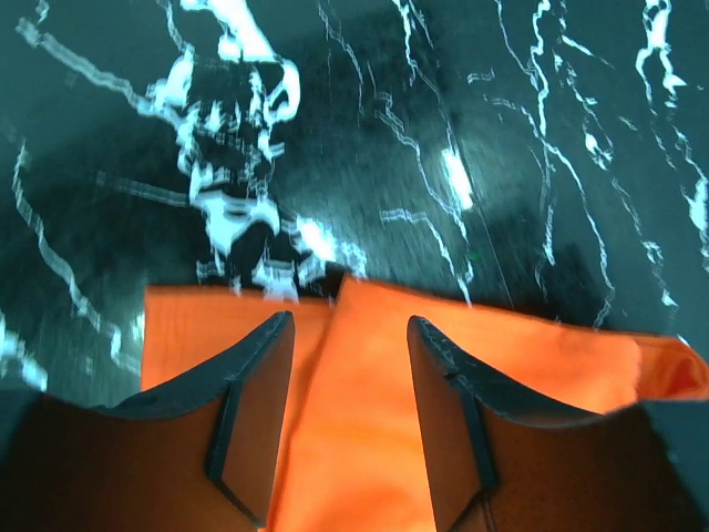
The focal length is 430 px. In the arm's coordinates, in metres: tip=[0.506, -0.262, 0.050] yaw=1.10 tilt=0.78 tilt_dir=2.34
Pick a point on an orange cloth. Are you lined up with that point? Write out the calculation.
Orange cloth: at (350, 470)
Spot straight below the gripper: (329, 307)
Error right in the image ≈ 0.008 m
Error up in the image ≈ -0.068 m
Image right, in the arm's axes = (cos(yaw), sin(yaw)) = (cos(1.10), sin(1.10)) = (0.454, 0.891)
Image up, in the arm's axes = (-sin(yaw), cos(yaw)) = (-0.891, 0.454)
Move = error right × image right + error up × image up = 0.008 × (0.454, 0.891) + (-0.068) × (-0.891, 0.454) = (0.064, -0.024) m
Target = tip + move = (0.506, -0.262) + (0.064, -0.024) = (0.570, -0.286) m
Length of the move = √(0.064² + (-0.024)²) = 0.068 m
Lined up (within 0.02 m)? 0.068 ≥ 0.02, so no
